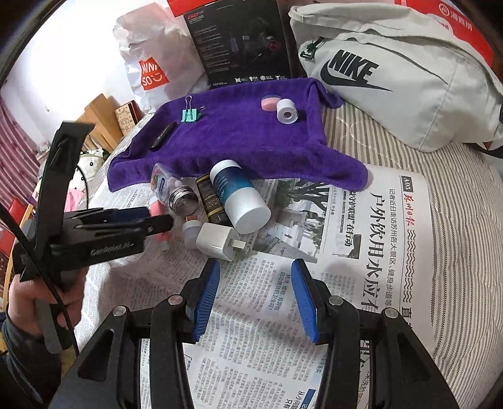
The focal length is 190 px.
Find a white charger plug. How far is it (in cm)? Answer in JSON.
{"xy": [217, 241], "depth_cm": 15.8}
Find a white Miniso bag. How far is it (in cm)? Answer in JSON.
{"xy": [151, 69], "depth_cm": 30.0}
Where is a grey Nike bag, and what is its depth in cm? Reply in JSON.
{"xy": [393, 79], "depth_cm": 14.9}
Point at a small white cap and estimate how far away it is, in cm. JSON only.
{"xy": [192, 231], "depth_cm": 17.6}
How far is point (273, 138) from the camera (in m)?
0.244
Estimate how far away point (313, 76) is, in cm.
28.6
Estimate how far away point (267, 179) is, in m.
0.214
